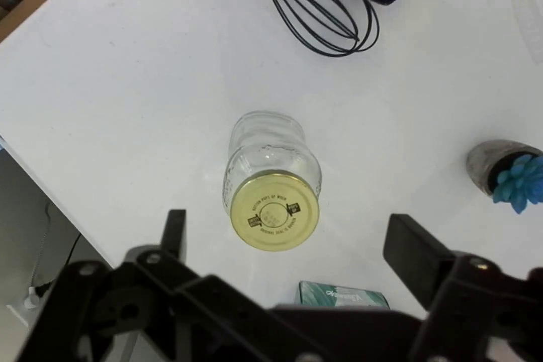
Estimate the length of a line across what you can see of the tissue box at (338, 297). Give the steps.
Real size ≈ 12.1 cm
Opposite edges: (297, 292), (388, 304)
Apparent size = √((388 − 297)² + (304 − 292)²) = 92 px
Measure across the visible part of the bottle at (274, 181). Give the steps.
Real size ≈ 7.9 cm
Opposite edges: (224, 178), (320, 184)
Apparent size = √((320 − 224)² + (184 − 178)²) = 96 px
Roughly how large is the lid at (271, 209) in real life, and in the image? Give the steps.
Real size ≈ 6.4 cm
Opposite edges: (234, 197), (316, 224)
Apparent size = √((316 − 234)² + (224 − 197)²) = 86 px
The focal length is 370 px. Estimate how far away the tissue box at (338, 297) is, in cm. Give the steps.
Depth = focal length × real size / apparent size = 370 × 12.1 / 92 = 48.7 cm
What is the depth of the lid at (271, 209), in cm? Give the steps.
Depth = focal length × real size / apparent size = 370 × 6.4 / 86 = 27.5 cm
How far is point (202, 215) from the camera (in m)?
0.48
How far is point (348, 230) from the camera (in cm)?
47.6
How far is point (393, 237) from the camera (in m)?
0.15
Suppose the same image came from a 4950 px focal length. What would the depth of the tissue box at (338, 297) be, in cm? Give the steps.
Depth = focal length × real size / apparent size = 4950 × 12.1 / 92 = 651.0 cm
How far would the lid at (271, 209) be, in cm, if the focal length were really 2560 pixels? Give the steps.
Depth = focal length × real size / apparent size = 2560 × 6.4 / 86 = 190.5 cm
